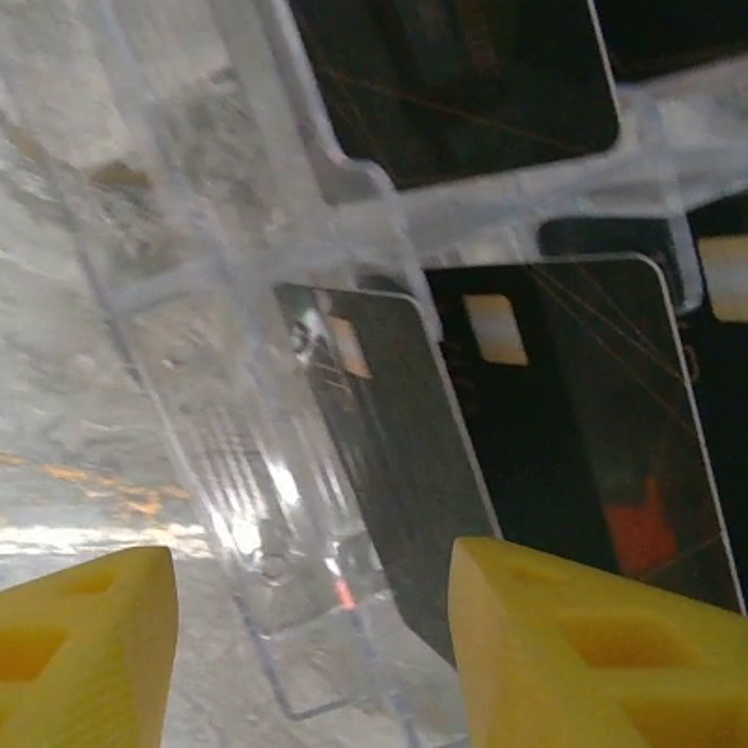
| fingertip offset to the dark card near [562, 351] | 34 mm to the right; 23 mm up; 17 mm forward |
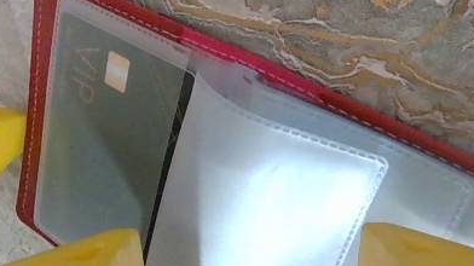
| fingertip offset to the thin credit card | 40 mm to the left; 1 mm up; 59 mm forward |
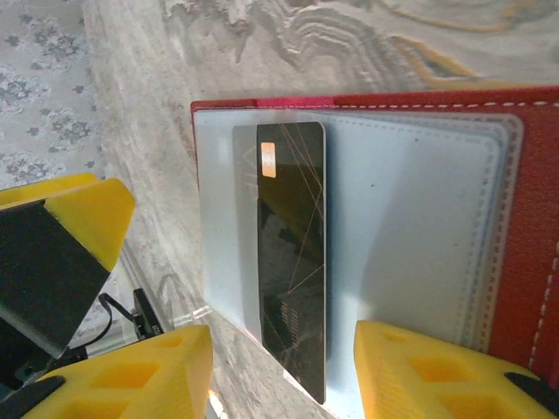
| fingertip offset to the red card holder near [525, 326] | 45 mm to the right; 25 mm up; 21 mm back |
